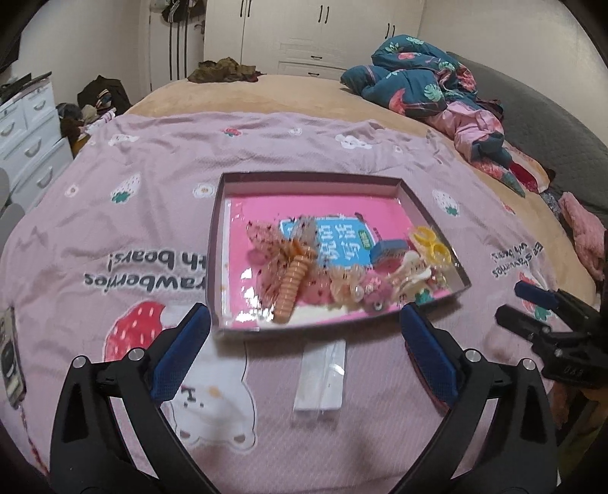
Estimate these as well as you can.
Kindly provide the distance between pixel <157, 75> and pixel <355, 107>.
1. 9516mm 2. 2920mm 3. 5271mm
Answer: 2
Give an estimate of the distance between pixel <311, 136> and pixel <384, 286>.
1. 393mm 2. 90mm 3. 240mm 4. 147mm
Answer: 1
How far into the scene is pixel <355, 107>, counting from the camera?
1. 599mm 2. 875mm 3. 1278mm
Answer: 2
Find the distance between pixel <384, 286> and the camera.
1. 23mm 2. 50mm 3. 228mm 4. 107mm
Answer: 3
